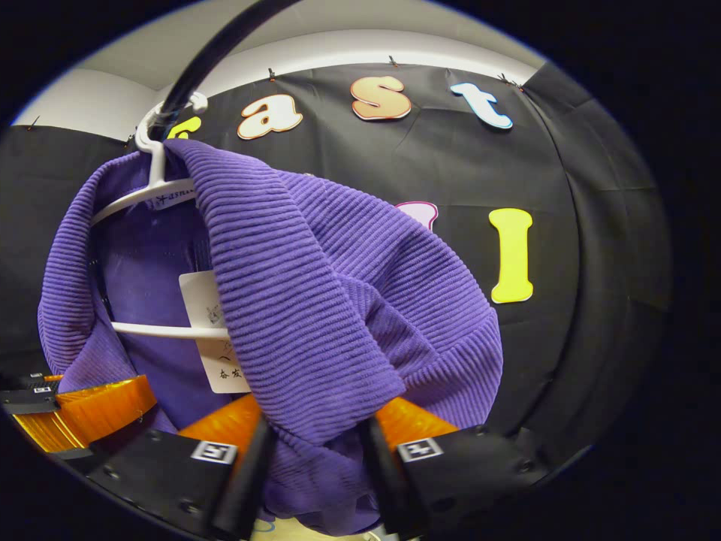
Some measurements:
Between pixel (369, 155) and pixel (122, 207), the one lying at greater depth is pixel (369, 155).
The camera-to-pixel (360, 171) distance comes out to 58.8 cm.
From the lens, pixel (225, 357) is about 10.8 cm away.
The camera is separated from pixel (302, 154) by 59.3 cm.
